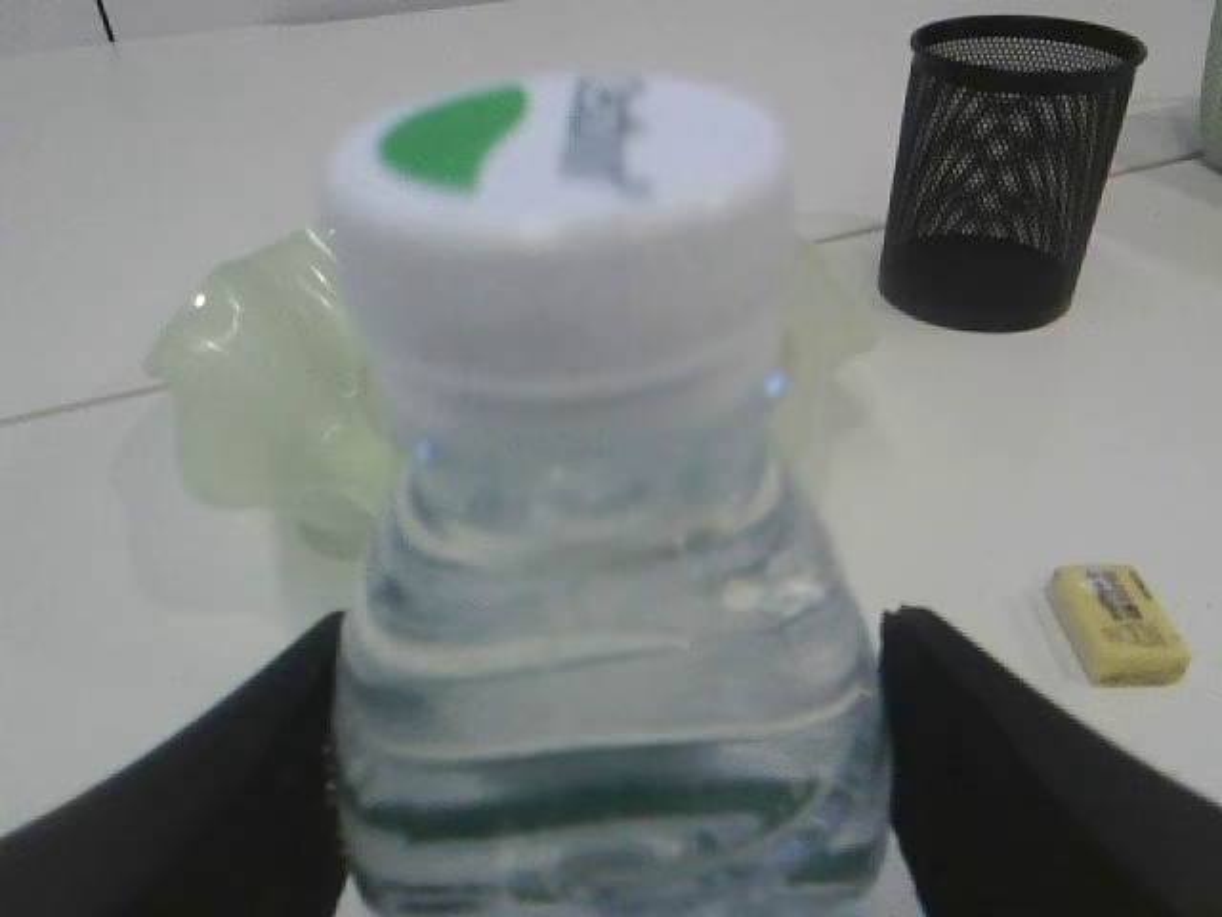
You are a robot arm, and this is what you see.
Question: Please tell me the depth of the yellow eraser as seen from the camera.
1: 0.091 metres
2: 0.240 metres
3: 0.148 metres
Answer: 2

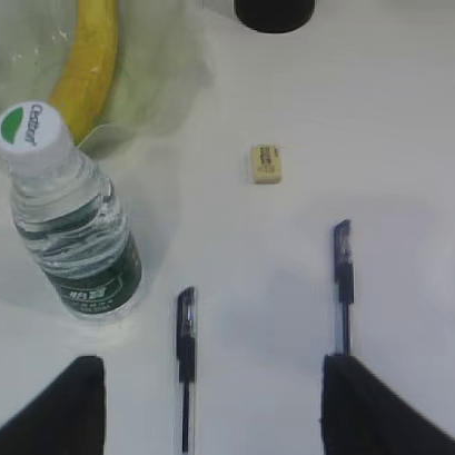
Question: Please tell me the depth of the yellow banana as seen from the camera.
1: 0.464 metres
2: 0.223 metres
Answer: 1

